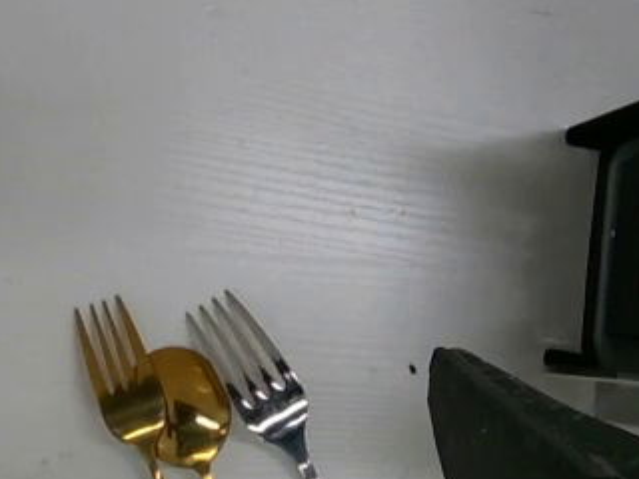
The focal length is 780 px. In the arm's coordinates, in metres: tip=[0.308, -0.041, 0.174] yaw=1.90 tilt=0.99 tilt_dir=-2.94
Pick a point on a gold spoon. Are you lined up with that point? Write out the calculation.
Gold spoon: pixel (198, 404)
Where the gripper would land, going straight down: (136, 360)
Offset right in the picture ≈ 0.024 m
Offset up in the picture ≈ -0.018 m
Picture right, in the arm's axes = (cos(yaw), sin(yaw)) = (cos(1.90), sin(1.90)) = (-0.323, 0.946)
Picture up, in the arm's axes = (-sin(yaw), cos(yaw)) = (-0.946, -0.323)
Move = offset right * picture right + offset up * picture up = 0.024 * (-0.323, 0.946) + (-0.018) * (-0.946, -0.323) = (0.009, 0.029) m
New position = tip + move = (0.308, -0.041) + (0.009, 0.029) = (0.317, -0.012) m
Distance to move = sqrt(0.009^2 + 0.029^2) = 0.030 m
Lined up (within 0.02 m)? 0.030 >= 0.02, so no
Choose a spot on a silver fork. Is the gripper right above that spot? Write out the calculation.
Silver fork: pixel (272, 398)
Where the gripper would land, going straight down: (136, 360)
Offset right in the picture ≈ 0.054 m
Offset up in the picture ≈ -0.016 m
Picture right, in the arm's axes = (cos(yaw), sin(yaw)) = (cos(1.90), sin(1.90)) = (-0.323, 0.946)
Picture up, in the arm's axes = (-sin(yaw), cos(yaw)) = (-0.946, -0.323)
Move = offset right * picture right + offset up * picture up = 0.054 * (-0.323, 0.946) + (-0.016) * (-0.946, -0.323) = (-0.002, 0.056) m
New position = tip + move = (0.308, -0.041) + (-0.002, 0.056) = (0.306, 0.015) m
Distance to move = sqrt((-0.002)^2 + 0.056^2) = 0.056 m
Lined up (within 0.02 m)? 0.056 >= 0.02, so no
